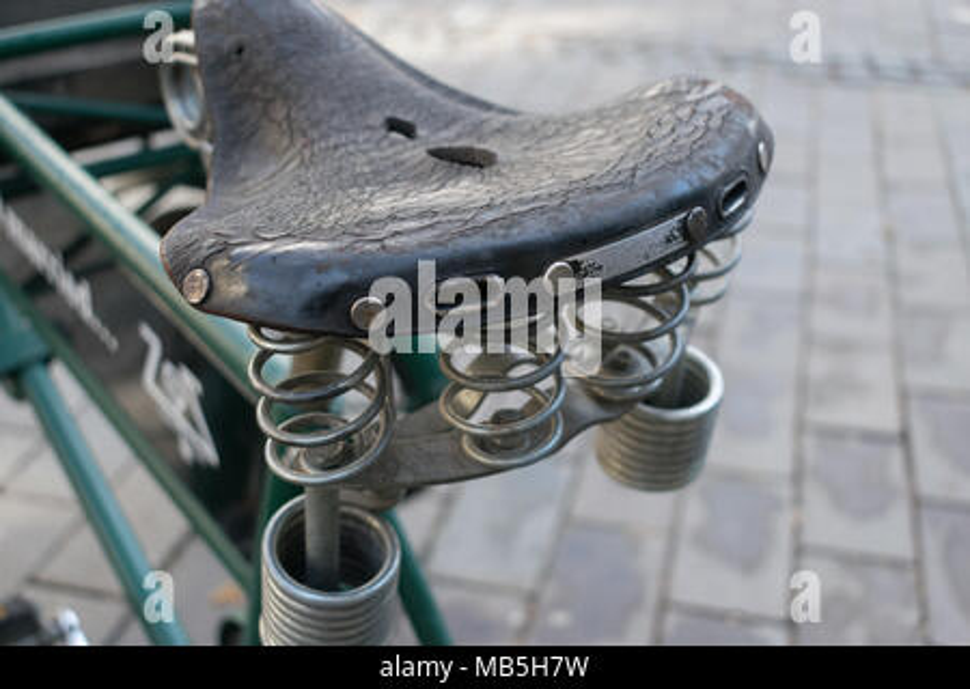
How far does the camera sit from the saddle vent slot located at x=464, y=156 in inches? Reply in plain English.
21.2 inches or so.
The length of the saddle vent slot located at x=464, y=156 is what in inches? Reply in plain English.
About 1.0 inches.
